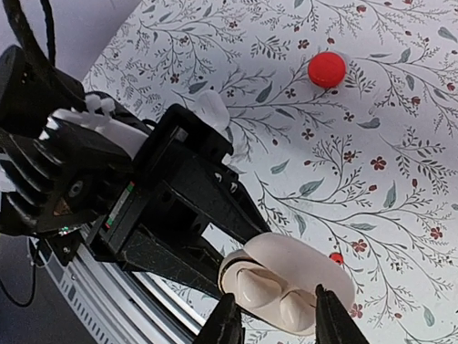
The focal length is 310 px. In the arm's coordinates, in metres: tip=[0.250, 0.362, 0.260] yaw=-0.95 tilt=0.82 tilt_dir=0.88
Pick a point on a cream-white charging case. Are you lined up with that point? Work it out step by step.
Cream-white charging case: at (273, 276)
Where the gripper would land if lowered straight down: (295, 294)
Gap right in the image: about -0.008 m
Gap up in the image: about 0.008 m
Image right, in the arm's axes = (cos(yaw), sin(yaw)) = (cos(-0.95), sin(-0.95)) = (0.582, -0.813)
Image up, in the arm's axes = (-sin(yaw), cos(yaw)) = (0.813, 0.582)
Move = gap right * image right + gap up * image up = -0.008 * (0.582, -0.813) + 0.008 * (0.813, 0.582) = (0.002, 0.011) m
Goal = tip + move = (0.250, 0.362) + (0.002, 0.011) = (0.252, 0.373) m
Distance to move = sqrt(0.002^2 + 0.011^2) = 0.011 m
Lined up (within 0.02 m)? 0.011 < 0.02, so yes
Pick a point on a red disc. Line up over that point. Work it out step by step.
Red disc: at (328, 67)
Where the gripper would land if lowered straight down: (295, 294)
Gap right in the image: about 0.009 m
Gap up in the image: about 0.236 m
Image right, in the arm's axes = (cos(yaw), sin(yaw)) = (cos(-0.95), sin(-0.95)) = (0.582, -0.813)
Image up, in the arm's axes = (-sin(yaw), cos(yaw)) = (0.813, 0.582)
Move = gap right * image right + gap up * image up = 0.009 * (0.582, -0.813) + 0.236 * (0.813, 0.582) = (0.197, 0.130) m
Goal = tip + move = (0.250, 0.362) + (0.197, 0.130) = (0.447, 0.492) m
Distance to move = sqrt(0.197^2 + 0.130^2) = 0.236 m
Lined up already (within 0.02 m)? 0.236 >= 0.02, so no
